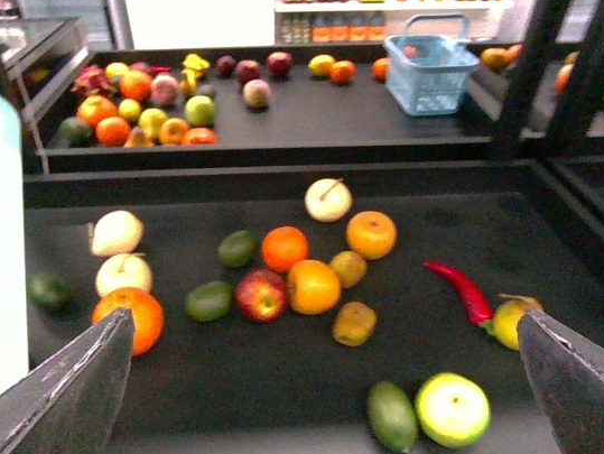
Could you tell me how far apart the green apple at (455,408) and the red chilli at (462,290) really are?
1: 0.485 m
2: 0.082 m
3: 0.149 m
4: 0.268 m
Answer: 4
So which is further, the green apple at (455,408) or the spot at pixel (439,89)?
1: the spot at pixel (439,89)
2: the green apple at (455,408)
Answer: 1
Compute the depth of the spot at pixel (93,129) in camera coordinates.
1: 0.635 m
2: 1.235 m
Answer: 2
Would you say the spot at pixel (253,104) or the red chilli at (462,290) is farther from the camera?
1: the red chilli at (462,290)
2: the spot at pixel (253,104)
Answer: 2
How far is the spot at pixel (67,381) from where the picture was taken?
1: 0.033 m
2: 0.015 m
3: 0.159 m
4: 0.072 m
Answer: 4
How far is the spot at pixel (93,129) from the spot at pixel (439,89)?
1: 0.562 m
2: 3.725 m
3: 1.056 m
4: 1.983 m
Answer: 3
